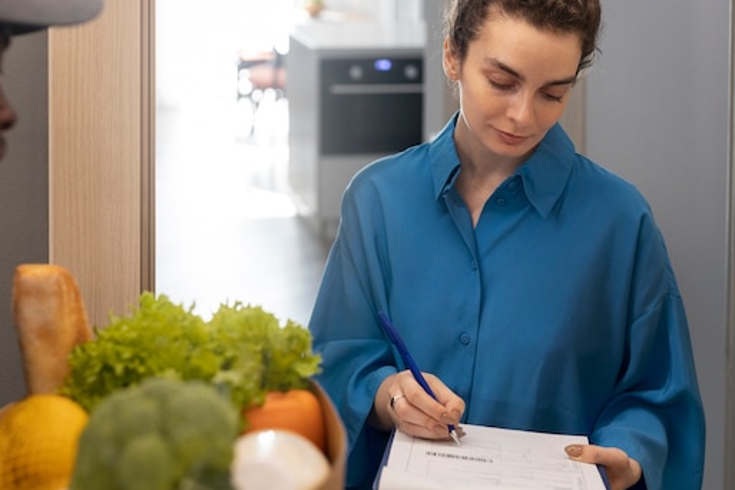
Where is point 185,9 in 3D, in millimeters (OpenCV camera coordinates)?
(-1767, -2288, 13532)

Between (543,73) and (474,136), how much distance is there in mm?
202

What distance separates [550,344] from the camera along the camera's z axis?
6.09 ft

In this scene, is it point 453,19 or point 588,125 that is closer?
point 453,19

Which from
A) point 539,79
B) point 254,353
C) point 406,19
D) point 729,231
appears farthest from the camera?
point 406,19

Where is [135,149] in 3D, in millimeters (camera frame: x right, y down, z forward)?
(-296, -122, 1780)

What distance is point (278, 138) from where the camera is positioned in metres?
11.9

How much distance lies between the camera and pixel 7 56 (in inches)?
67.5

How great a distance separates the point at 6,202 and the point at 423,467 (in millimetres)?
625

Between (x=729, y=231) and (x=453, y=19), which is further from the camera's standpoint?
(x=729, y=231)

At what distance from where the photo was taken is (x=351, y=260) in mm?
1911

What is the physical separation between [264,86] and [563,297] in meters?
9.45

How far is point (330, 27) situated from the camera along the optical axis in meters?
8.65

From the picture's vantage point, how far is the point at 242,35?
45.5 feet

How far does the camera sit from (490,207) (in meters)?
1.91

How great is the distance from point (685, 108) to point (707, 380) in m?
0.55

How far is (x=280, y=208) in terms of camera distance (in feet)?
28.7

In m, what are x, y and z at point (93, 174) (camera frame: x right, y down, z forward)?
(-0.34, -0.09, 1.75)

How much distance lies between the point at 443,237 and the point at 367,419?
268 mm

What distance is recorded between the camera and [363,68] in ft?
24.6

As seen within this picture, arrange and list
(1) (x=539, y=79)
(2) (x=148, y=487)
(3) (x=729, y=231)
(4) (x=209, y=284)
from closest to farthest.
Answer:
(2) (x=148, y=487)
(1) (x=539, y=79)
(3) (x=729, y=231)
(4) (x=209, y=284)

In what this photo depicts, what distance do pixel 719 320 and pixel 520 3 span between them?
1.21m

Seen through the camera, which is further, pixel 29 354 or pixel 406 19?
pixel 406 19
